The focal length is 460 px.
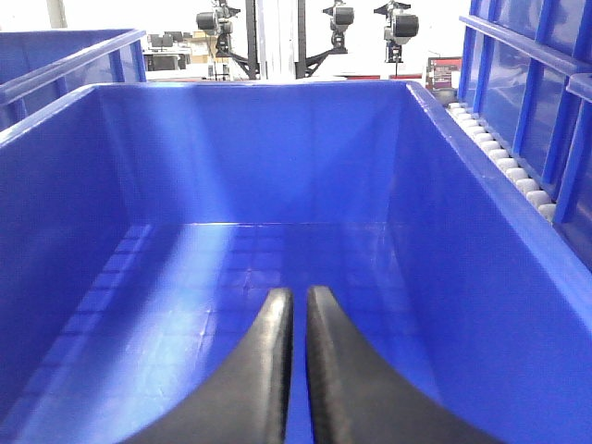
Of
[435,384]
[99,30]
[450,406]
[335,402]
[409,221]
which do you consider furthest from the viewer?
[99,30]

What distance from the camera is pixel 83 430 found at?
0.31 meters

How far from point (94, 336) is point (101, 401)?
72 mm

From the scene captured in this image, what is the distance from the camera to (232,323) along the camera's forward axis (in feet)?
1.32

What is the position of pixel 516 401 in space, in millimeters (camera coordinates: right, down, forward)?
(102, 90, 214)

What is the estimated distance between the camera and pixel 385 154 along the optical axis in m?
0.50

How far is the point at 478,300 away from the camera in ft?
0.86

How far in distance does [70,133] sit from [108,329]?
0.18 metres

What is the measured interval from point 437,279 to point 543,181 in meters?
0.34

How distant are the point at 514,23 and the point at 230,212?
49.9 cm

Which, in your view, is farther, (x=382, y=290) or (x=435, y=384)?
(x=382, y=290)

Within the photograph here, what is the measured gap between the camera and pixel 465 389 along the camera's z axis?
0.917 ft

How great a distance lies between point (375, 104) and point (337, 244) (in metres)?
0.16

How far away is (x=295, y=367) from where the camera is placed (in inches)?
14.35

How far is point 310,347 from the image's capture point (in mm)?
98

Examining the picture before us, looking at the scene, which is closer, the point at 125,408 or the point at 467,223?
the point at 467,223

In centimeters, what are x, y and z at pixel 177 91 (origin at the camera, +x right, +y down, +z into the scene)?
(-12.5, -12.1, 47.7)

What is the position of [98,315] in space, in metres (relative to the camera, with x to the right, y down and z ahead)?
(-0.178, 0.097, 0.413)

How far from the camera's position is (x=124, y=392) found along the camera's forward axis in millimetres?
340

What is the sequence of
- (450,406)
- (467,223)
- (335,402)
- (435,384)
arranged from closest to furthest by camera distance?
(335,402), (467,223), (450,406), (435,384)

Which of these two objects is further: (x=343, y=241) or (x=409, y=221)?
(x=343, y=241)

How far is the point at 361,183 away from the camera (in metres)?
0.52

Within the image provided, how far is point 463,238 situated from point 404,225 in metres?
0.16
